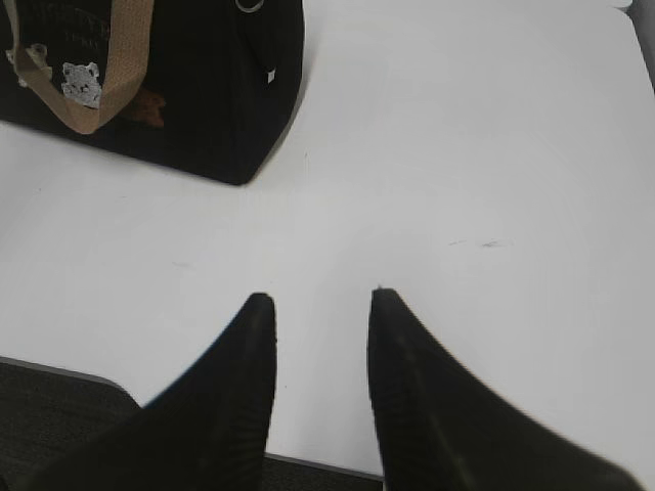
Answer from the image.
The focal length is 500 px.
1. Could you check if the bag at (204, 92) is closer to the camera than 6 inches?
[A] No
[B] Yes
[A] No
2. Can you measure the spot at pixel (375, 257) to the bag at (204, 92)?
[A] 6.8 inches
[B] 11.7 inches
[A] 6.8 inches
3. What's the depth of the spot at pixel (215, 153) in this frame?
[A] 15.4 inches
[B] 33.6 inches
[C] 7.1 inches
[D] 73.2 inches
[A] 15.4 inches
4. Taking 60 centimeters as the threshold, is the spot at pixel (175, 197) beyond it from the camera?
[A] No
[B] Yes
[A] No
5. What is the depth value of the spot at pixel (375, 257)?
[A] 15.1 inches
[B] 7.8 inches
[A] 15.1 inches
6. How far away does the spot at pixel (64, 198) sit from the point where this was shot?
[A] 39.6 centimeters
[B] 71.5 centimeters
[A] 39.6 centimeters
